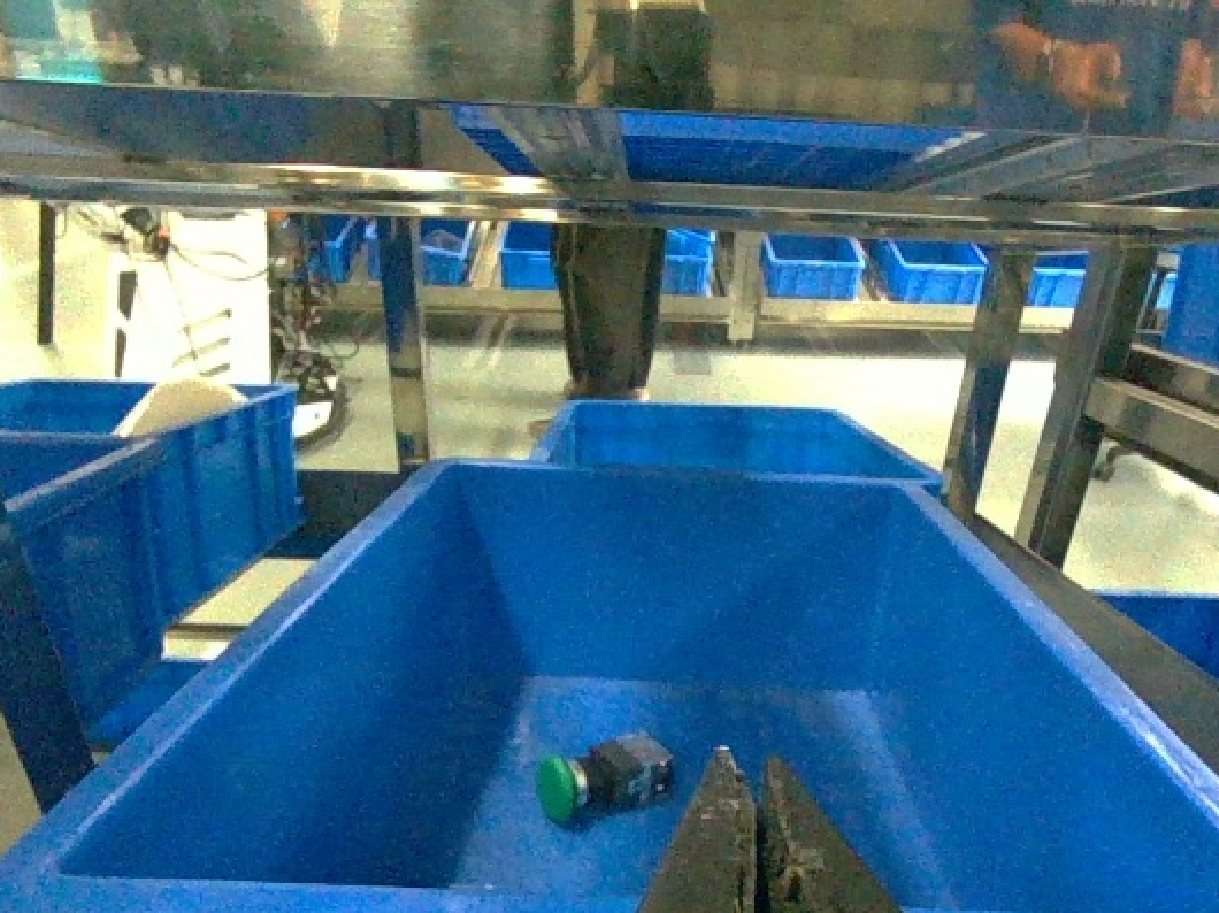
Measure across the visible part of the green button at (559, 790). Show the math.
Physical span ≈ 3.9 cm
Endpoints: (548, 757), (569, 821)
Apparent span = √((569 - 548)² + (821 - 757)²) = 67 px
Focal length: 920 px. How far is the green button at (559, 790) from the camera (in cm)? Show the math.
Distance = focal length × physical span / apparent span = 920 × 3.9 / 67 = 53.6 cm
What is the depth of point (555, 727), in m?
0.65
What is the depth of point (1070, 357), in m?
1.00
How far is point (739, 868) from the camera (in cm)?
7.9
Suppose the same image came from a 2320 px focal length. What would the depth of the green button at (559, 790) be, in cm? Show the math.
Distance = focal length × physical span / apparent span = 2320 × 3.9 / 67 = 135.0 cm
